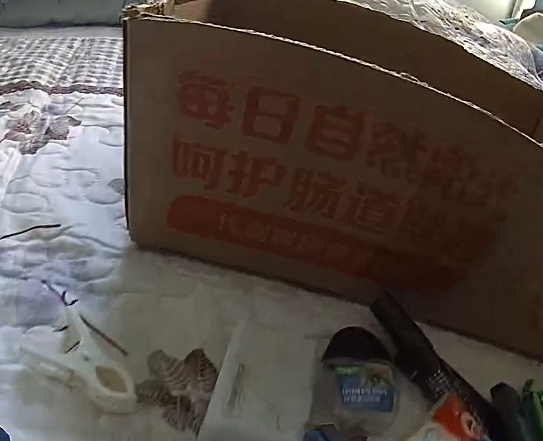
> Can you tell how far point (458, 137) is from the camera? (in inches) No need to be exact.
Around 6 in.
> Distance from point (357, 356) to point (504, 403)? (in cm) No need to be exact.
Looks like 9 cm.
